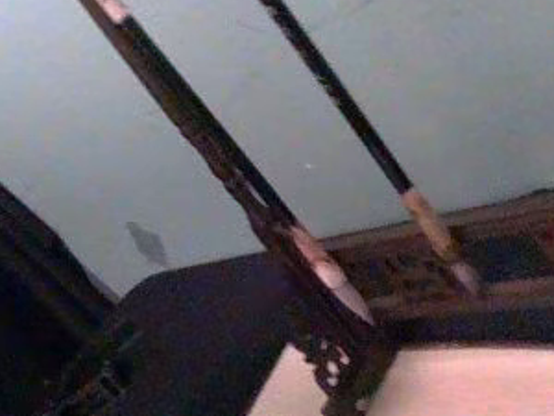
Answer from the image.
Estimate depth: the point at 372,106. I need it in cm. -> 55.6 centimeters
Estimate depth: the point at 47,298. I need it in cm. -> 102.6 centimeters
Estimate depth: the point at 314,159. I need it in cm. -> 63.4 centimeters
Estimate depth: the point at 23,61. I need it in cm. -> 76.0 centimeters
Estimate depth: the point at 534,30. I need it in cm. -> 44.7 centimeters
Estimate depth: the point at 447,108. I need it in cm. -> 52.1 centimeters
